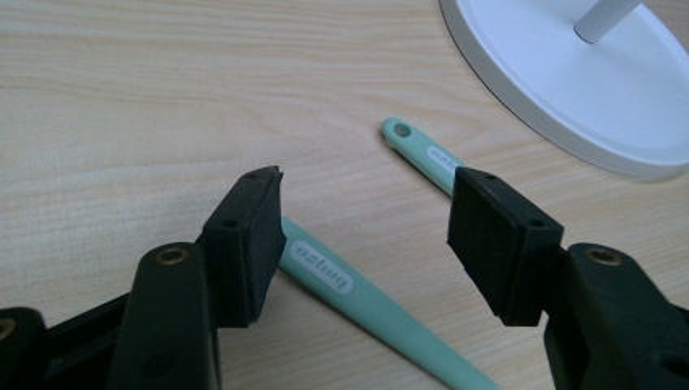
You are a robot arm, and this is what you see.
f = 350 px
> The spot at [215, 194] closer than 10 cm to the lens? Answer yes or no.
No.
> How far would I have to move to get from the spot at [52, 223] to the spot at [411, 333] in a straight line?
119 mm.
